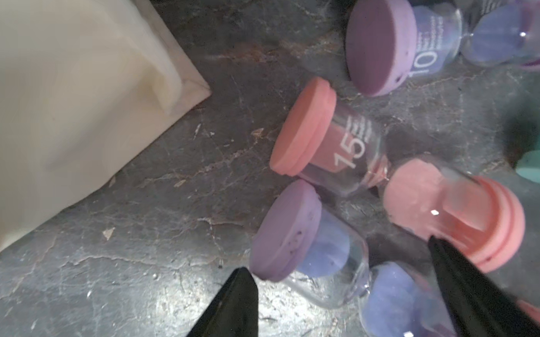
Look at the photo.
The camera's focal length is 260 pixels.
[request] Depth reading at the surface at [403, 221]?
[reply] 13.1 centimetres.
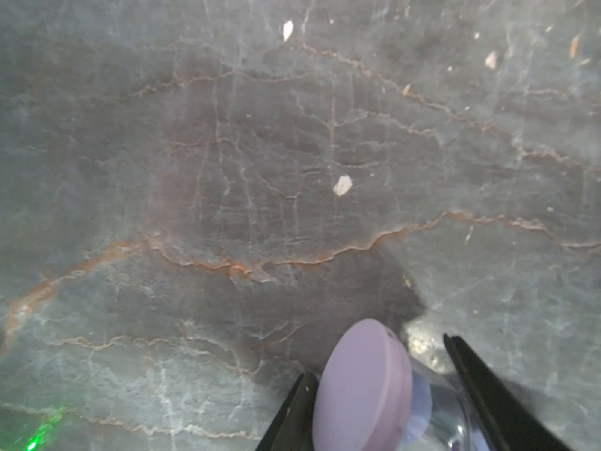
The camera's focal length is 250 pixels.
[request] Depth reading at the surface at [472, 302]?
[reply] 11.6 centimetres.
